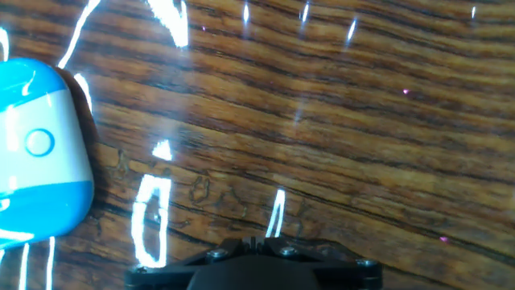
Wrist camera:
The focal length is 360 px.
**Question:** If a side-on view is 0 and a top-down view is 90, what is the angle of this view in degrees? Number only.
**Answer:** 85

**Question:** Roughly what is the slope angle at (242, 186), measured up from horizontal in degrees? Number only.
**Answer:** 0

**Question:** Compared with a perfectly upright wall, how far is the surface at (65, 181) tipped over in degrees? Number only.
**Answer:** 71

